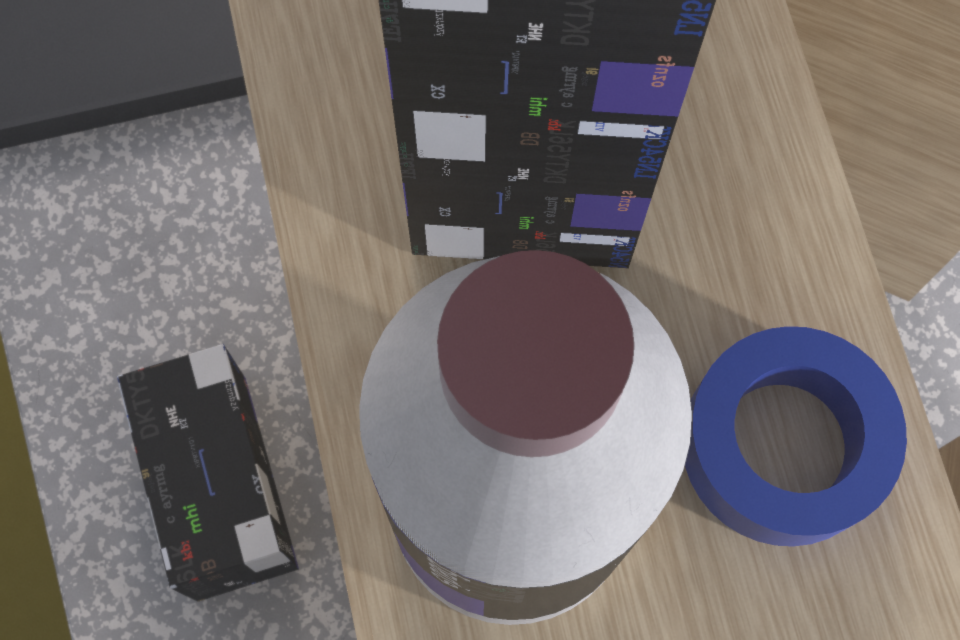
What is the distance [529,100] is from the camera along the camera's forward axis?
270 mm

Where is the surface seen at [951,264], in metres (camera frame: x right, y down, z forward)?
(0.289, -0.034, 0.822)

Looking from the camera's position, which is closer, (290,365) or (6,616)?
(290,365)

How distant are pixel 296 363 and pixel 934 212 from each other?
1.218 feet

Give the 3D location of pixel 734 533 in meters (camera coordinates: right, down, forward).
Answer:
(0.065, 0.054, 0.340)

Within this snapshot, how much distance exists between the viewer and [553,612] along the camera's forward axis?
1.036 feet

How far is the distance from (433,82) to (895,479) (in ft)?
0.498

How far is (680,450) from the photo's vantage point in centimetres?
24.1

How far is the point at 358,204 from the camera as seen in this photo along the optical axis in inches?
14.43

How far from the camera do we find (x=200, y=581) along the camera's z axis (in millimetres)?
699

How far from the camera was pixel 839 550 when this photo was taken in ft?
1.112

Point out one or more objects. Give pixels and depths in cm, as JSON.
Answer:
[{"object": "box", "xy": [206, 474], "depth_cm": 70.6}]

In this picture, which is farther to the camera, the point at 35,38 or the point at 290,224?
the point at 35,38

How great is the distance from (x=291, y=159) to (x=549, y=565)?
0.571 feet

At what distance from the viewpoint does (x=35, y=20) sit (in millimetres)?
866

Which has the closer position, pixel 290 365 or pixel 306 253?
pixel 306 253

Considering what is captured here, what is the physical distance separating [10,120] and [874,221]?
1.737 ft

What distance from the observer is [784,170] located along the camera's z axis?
14.57 inches
